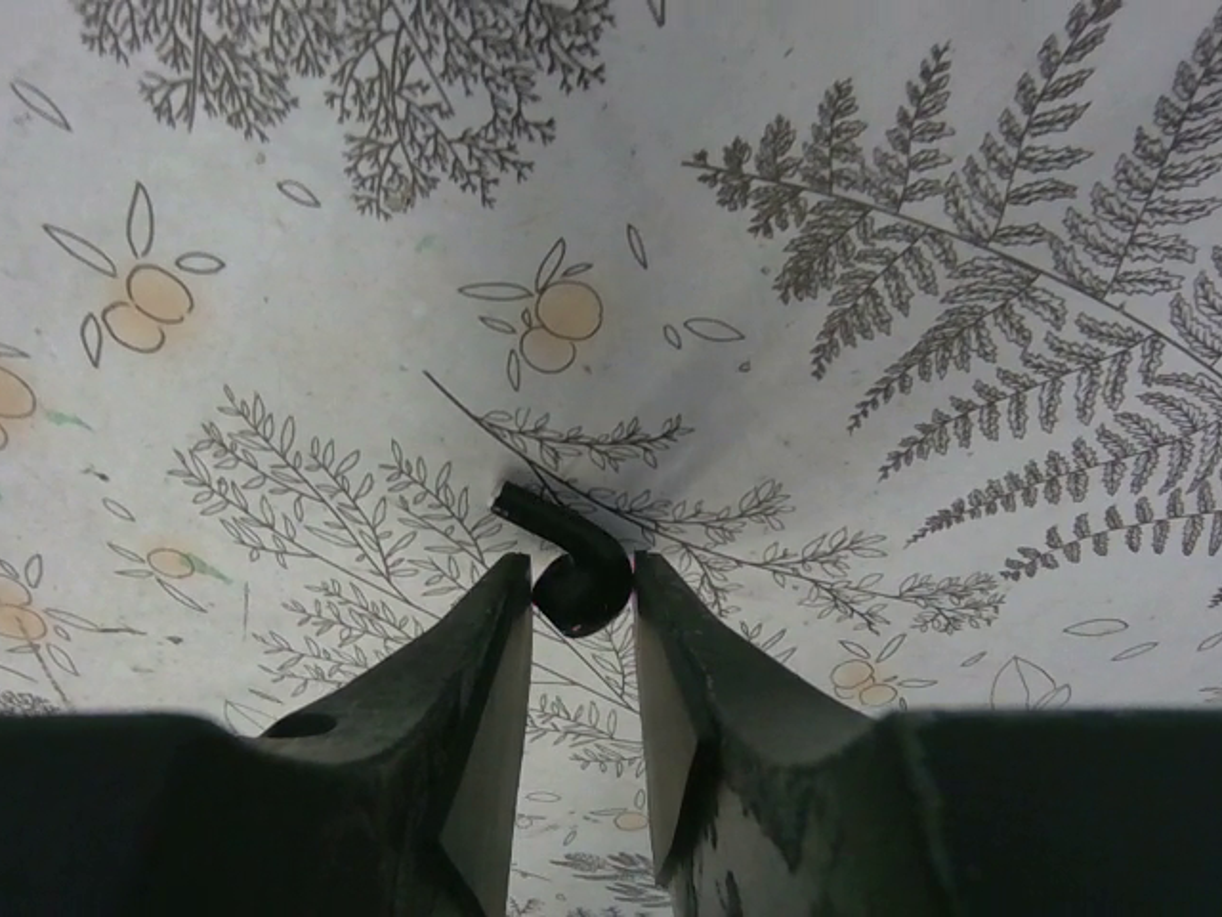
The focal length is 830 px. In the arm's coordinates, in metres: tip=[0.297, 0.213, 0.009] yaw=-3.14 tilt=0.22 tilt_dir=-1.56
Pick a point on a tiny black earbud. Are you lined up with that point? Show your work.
Tiny black earbud: at (575, 589)
Spot straight below the gripper: (581, 569)
Gap right in the picture ≈ -0.001 m
Gap up in the picture ≈ 0.000 m
Picture right, in the arm's axes = (cos(yaw), sin(yaw)) = (cos(-3.14), sin(-3.14)) = (-1.000, -0.002)
Picture up, in the arm's axes = (-sin(yaw), cos(yaw)) = (0.002, -1.000)
Move = gap right × picture right + gap up × picture up = -0.001 × (-1.000, -0.002) + 0.000 × (0.002, -1.000) = (0.001, 0.000) m
Target = tip + move = (0.297, 0.213) + (0.001, 0.000) = (0.298, 0.213) m
Distance to move = √(0.001² + 0.000²) = 0.001 m
Lined up (within 0.02 m)? 0.001 < 0.02, so yes
